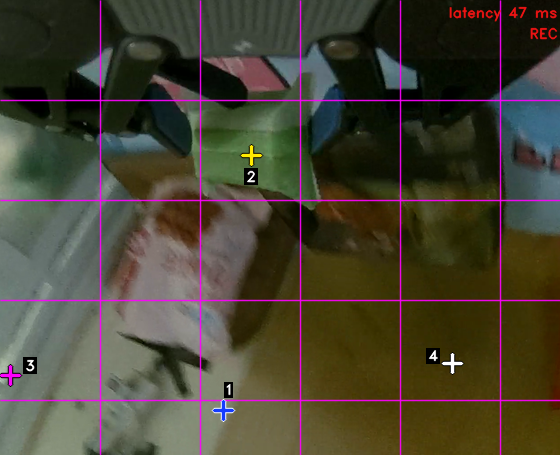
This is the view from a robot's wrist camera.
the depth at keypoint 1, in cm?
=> 38.4 cm
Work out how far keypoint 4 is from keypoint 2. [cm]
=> 30.9 cm
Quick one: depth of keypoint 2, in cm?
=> 14.7 cm
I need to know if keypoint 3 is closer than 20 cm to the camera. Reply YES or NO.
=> NO
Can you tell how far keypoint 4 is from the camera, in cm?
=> 30.4 cm
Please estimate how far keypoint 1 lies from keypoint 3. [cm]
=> 47.1 cm
